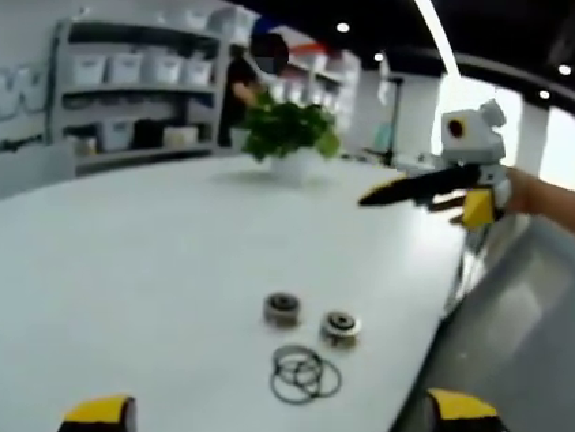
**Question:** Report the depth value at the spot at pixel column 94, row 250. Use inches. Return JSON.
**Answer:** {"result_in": 15.9}

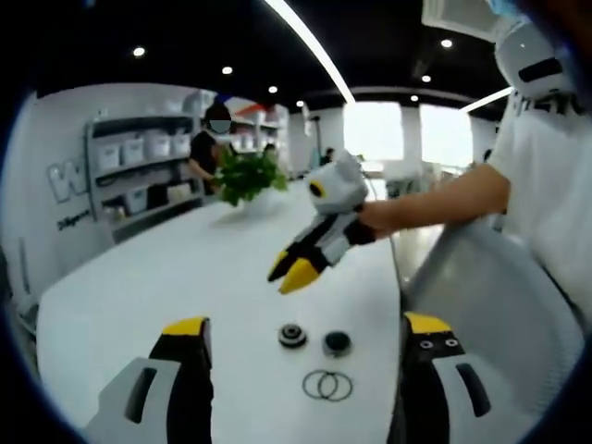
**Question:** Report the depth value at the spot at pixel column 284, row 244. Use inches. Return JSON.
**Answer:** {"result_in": 23.8}

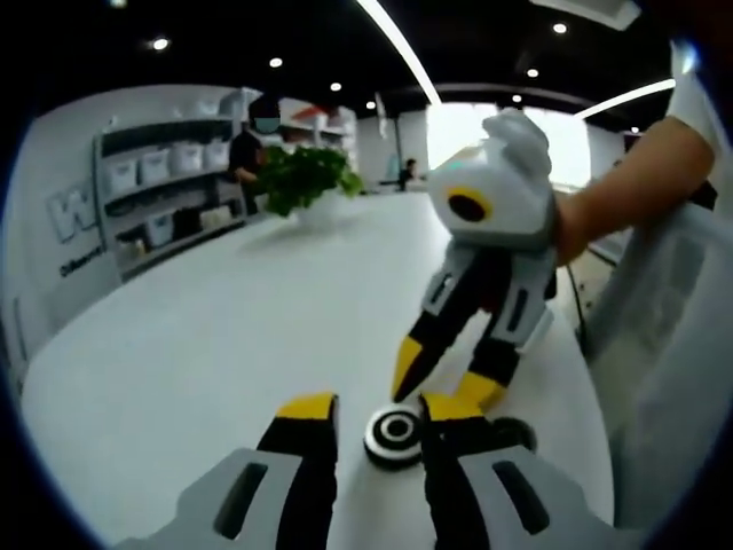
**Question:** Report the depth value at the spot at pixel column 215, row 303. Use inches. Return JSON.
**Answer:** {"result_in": 13.9}

